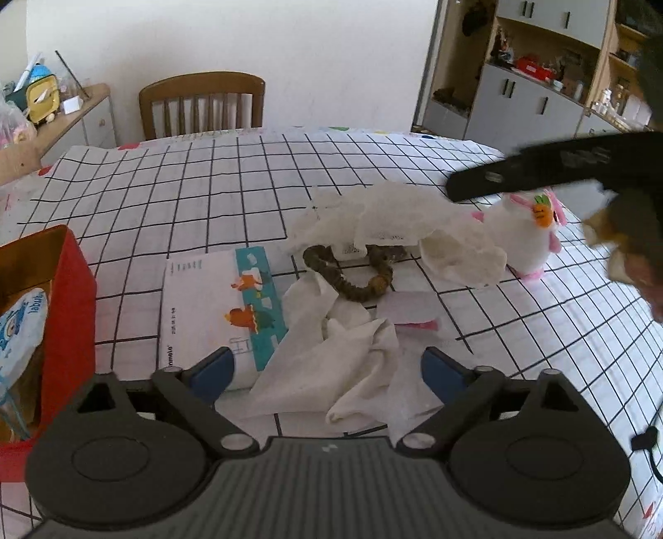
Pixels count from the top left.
(1) In terms of depth, which comes first from the camera: the spot at pixel (394, 421) or the spot at pixel (227, 132)?
Solution: The spot at pixel (394, 421) is closer.
(2) The spot at pixel (504, 124) or the spot at pixel (378, 274), which one's closer?
Solution: The spot at pixel (378, 274) is closest.
(3) Estimate the distance from the camera to the spot at pixel (175, 224).
Solution: Looks like 29.0 cm.
(4) Depth to the spot at pixel (349, 238), please.
Solution: 24.9 cm from the camera.
